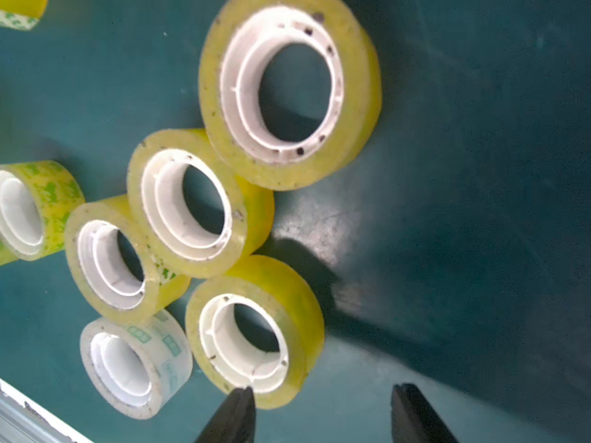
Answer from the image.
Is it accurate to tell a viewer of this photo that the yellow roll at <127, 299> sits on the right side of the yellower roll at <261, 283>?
no
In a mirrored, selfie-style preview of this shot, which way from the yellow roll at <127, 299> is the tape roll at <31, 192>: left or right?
right
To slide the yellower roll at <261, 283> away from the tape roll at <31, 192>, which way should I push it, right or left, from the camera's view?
right
